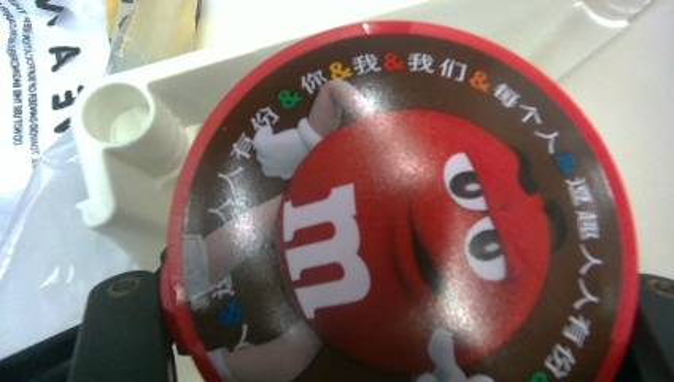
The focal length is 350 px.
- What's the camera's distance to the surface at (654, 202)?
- 143 mm or so.
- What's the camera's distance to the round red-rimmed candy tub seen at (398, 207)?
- 61 mm or so.
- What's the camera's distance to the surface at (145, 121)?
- 85 mm or so.
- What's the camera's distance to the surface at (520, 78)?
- 63 mm or so.
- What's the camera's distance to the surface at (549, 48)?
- 148 mm or so.
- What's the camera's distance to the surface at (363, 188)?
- 61 mm or so.
